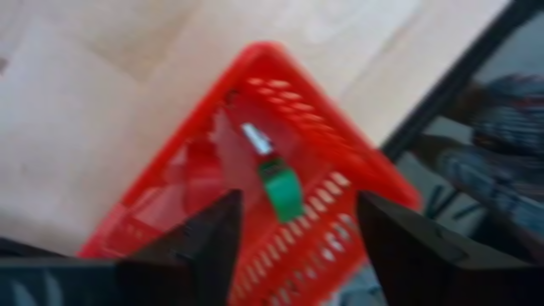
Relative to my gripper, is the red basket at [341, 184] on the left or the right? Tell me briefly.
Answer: That's right.
